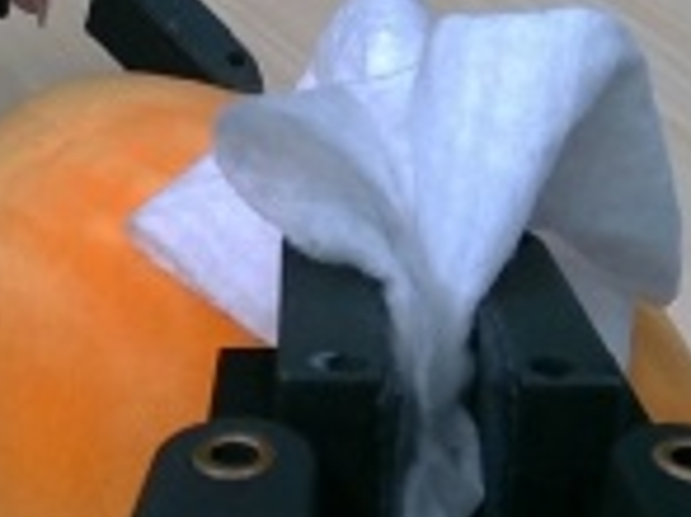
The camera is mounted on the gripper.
lens-to-plush near (58, 336) distance ... 10.2 centimeters
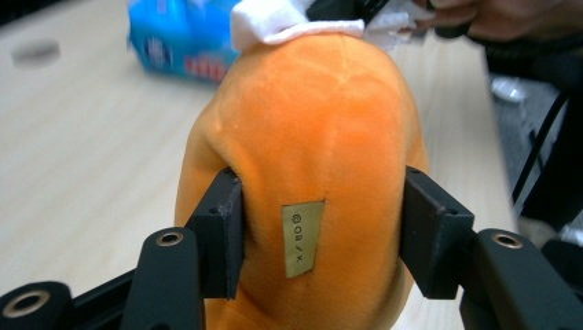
lens-to-spot at (172, 72) distance ... 31.2 centimeters
